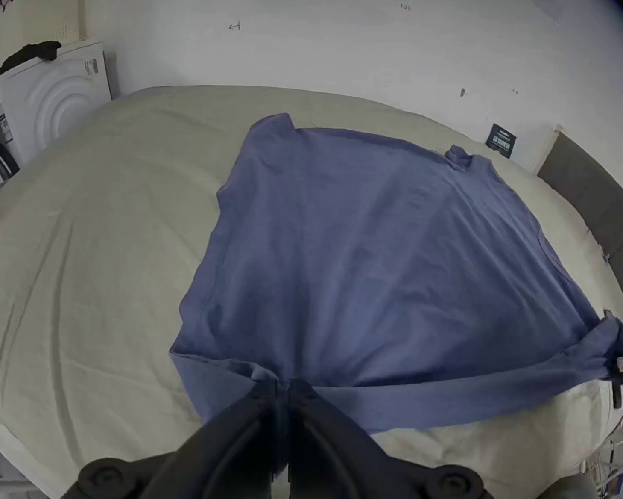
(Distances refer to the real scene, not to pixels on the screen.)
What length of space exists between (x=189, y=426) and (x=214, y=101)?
722 mm

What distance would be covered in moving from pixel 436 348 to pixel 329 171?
0.778 feet

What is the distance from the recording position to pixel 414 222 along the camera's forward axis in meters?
0.262

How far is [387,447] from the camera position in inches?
4.65

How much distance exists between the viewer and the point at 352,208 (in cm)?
25.9

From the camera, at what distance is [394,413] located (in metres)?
0.117

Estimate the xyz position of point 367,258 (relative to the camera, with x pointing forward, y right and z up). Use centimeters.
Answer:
(21.4, 5.0, -0.7)

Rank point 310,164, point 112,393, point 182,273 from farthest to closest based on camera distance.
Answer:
point 310,164 > point 182,273 > point 112,393

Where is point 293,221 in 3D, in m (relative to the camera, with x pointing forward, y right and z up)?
(0.232, -0.017, 0.027)

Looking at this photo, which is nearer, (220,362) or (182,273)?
(220,362)

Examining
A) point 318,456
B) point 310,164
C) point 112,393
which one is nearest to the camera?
point 318,456

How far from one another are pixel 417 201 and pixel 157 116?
0.579 metres

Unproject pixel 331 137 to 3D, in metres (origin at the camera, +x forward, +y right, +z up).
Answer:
(0.378, 0.036, 0.185)

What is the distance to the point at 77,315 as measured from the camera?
0.445 ft

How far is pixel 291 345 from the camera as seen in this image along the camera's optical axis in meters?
0.152

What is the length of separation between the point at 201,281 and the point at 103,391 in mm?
117

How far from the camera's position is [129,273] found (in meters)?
0.174

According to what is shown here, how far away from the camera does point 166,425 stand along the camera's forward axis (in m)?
0.105

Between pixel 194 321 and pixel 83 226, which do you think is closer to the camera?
pixel 194 321

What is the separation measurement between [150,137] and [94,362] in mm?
405

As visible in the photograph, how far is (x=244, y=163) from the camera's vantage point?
0.276 meters

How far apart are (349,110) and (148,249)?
647 mm

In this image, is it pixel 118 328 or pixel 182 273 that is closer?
pixel 118 328
